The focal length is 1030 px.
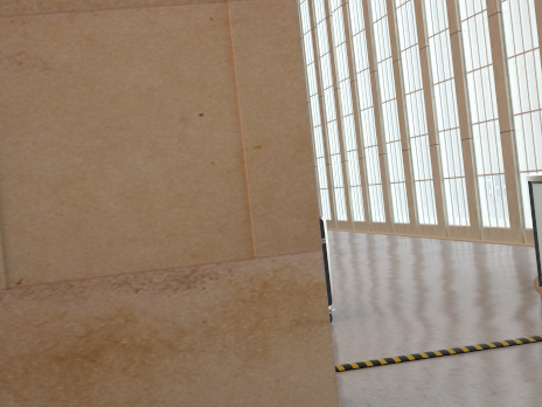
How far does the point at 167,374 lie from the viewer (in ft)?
26.8

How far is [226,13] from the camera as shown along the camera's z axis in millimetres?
8284

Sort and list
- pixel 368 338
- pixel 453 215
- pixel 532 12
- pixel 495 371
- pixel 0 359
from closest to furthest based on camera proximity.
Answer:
1. pixel 0 359
2. pixel 495 371
3. pixel 368 338
4. pixel 532 12
5. pixel 453 215

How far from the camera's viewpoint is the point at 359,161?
47.0 m

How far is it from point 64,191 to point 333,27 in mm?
42440

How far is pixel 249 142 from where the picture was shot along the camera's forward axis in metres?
8.28

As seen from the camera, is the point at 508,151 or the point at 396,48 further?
the point at 396,48

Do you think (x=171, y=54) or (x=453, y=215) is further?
(x=453, y=215)

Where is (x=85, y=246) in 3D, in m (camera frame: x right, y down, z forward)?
(-1.43, 0.33, 8.08)

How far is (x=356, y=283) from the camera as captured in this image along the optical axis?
1995 cm

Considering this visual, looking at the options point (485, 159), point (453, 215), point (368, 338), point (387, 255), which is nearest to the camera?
point (368, 338)

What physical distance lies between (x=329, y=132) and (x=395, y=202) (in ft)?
34.9

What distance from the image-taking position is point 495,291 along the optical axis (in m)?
16.2

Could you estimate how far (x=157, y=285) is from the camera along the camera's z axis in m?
8.15

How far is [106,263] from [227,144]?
133 centimetres

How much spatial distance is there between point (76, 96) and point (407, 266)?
15.3 m

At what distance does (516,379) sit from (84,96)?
467cm

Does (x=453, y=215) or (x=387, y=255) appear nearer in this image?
(x=387, y=255)

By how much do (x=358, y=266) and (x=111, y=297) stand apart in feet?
53.2

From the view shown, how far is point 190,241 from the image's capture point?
8221 millimetres

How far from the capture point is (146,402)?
26.7ft

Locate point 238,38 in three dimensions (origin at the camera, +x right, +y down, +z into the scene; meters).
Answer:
(-0.26, -1.32, 8.27)

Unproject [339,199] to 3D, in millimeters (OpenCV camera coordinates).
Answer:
(3459, -211, 52073)
